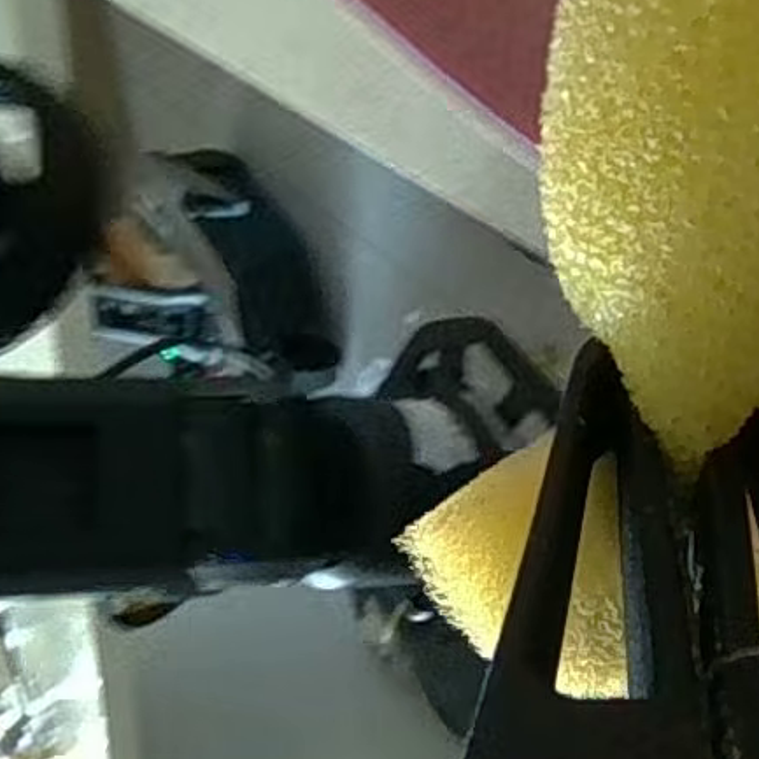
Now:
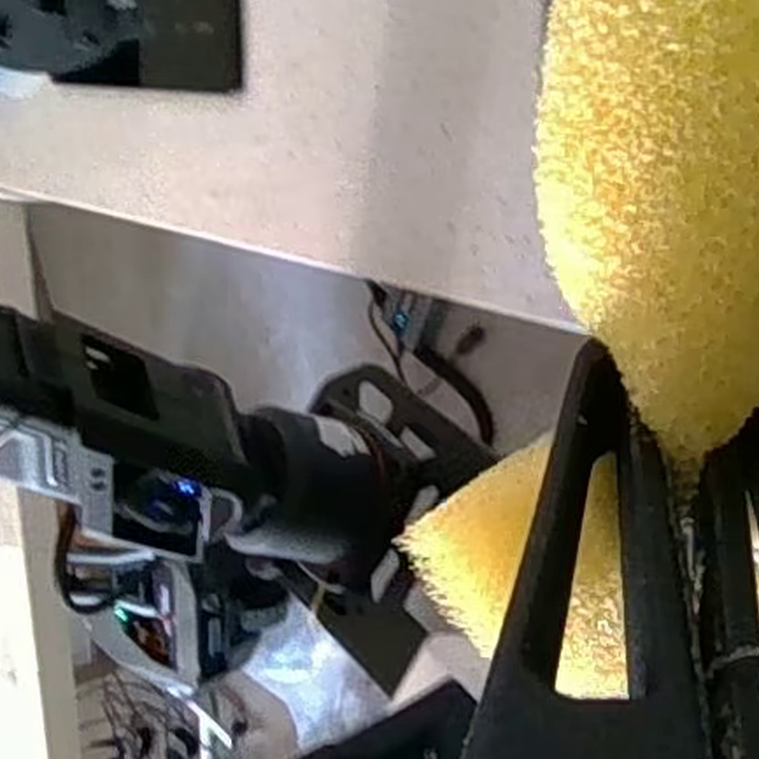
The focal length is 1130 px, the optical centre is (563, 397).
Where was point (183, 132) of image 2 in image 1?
out of view
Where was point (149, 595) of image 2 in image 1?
[204, 344]
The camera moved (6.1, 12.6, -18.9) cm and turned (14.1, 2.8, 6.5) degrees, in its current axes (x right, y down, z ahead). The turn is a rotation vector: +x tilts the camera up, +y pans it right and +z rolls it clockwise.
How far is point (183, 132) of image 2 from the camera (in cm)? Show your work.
Same point in image 1: out of view, so can't triangulate
Estimated depth ~ 80.8 cm
